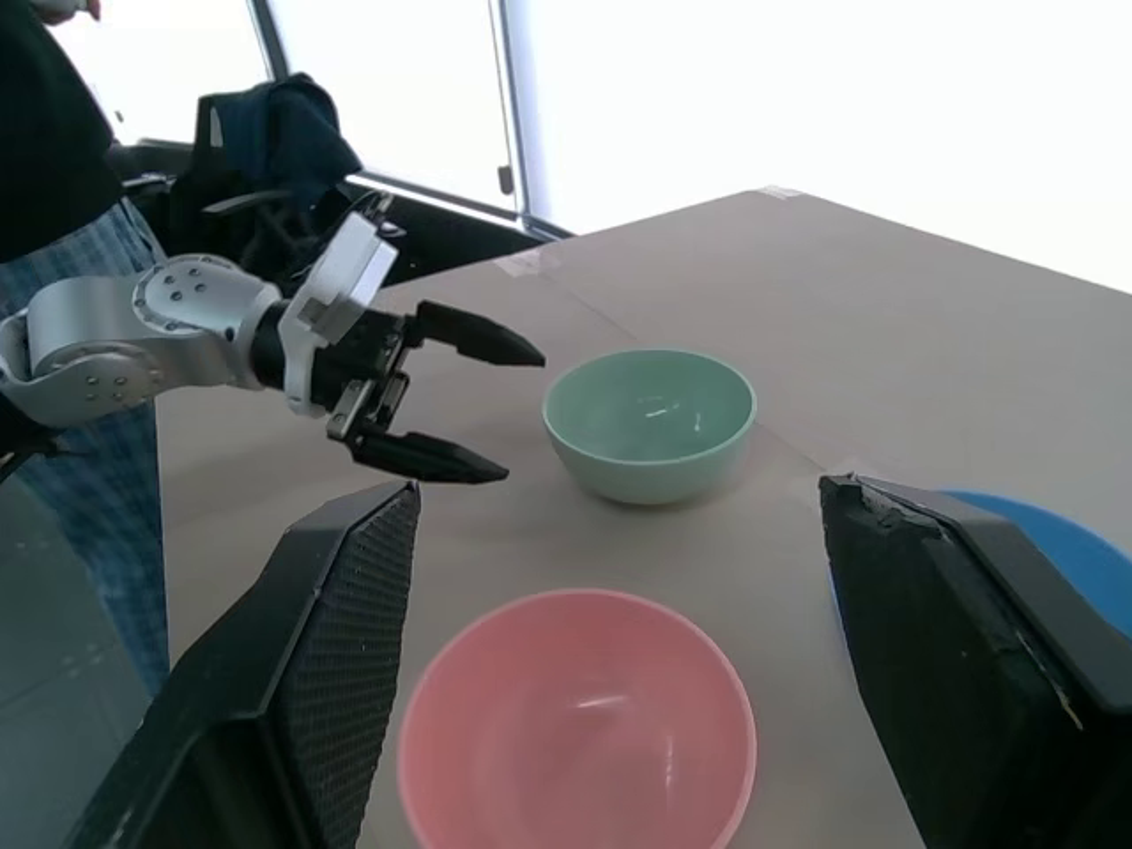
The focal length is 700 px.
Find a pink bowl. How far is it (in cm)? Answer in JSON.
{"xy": [584, 720], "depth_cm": 31.1}
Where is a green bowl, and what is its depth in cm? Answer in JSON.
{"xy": [646, 425], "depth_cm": 47.3}
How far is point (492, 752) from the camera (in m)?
0.290
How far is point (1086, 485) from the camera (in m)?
0.407
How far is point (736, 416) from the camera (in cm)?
44.8
